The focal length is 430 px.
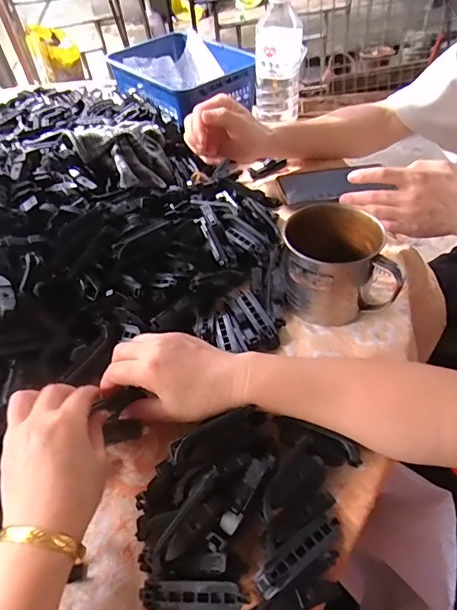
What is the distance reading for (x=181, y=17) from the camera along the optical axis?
8.070ft

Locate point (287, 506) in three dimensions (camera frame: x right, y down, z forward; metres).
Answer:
(0.043, 0.146, 0.310)

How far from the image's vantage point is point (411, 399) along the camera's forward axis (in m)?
0.320

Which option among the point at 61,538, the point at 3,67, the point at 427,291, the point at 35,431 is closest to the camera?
the point at 61,538

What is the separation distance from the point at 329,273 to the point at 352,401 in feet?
0.386

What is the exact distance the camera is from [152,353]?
0.349 metres

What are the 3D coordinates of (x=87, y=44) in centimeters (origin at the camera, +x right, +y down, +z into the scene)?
(-67.4, -124.3, 203.5)

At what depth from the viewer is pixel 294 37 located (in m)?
0.567

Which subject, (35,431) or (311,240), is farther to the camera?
(311,240)

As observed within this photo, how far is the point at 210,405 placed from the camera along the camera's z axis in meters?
0.341

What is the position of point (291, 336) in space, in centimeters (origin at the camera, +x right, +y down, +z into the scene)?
(6.5, 3.2, 43.7)

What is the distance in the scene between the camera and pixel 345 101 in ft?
5.773

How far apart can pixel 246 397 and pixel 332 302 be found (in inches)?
5.45

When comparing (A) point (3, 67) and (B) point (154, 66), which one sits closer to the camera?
(B) point (154, 66)

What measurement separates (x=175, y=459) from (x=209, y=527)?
0.164 ft

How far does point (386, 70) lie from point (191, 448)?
5.927ft

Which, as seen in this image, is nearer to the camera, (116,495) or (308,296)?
(116,495)

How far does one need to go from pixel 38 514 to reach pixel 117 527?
0.084m

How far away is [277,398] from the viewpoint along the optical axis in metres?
0.343

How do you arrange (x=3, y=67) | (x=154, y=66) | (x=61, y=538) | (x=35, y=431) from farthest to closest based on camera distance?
(x=3, y=67) → (x=154, y=66) → (x=35, y=431) → (x=61, y=538)

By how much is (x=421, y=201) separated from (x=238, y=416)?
0.348 m

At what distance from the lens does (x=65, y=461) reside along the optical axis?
0.284m

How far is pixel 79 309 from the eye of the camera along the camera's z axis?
0.423m
